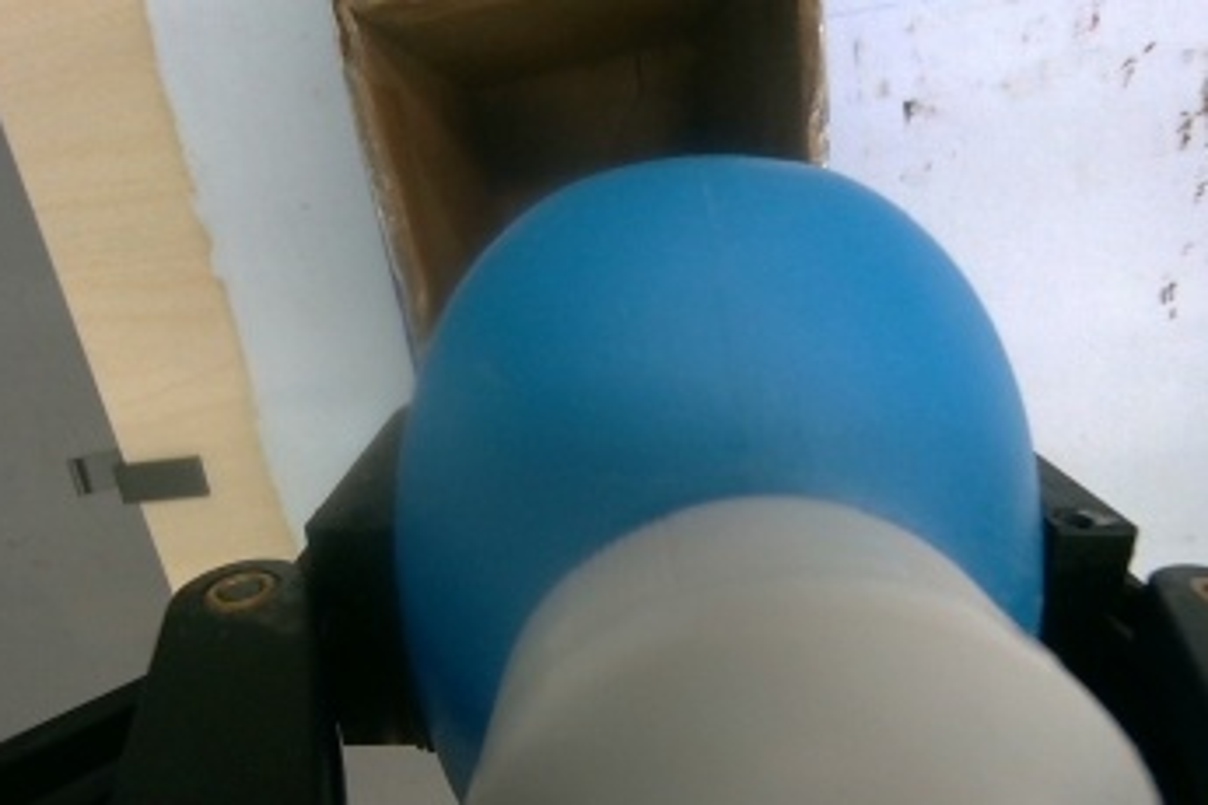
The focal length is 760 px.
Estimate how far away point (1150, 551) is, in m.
0.37
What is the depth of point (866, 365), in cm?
8.0
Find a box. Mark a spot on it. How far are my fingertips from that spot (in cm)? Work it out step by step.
Where the fingertips would meet: pixel (674, 471), depth ≈ 11.4 cm
Box: pixel (519, 96), depth ≈ 31.0 cm
Forward = object depth − fingertip depth = 31.0 − 11.4 = 19.6 cm
Right of the fingertips ≈ -4.6 cm
Down from the fingertips ≈ -14.0 cm
Total distance = √(forward² + right² + down²) = √(19.6² + (-4.6)² + (-14.0)²) = 24.5 cm
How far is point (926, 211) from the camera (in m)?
0.33
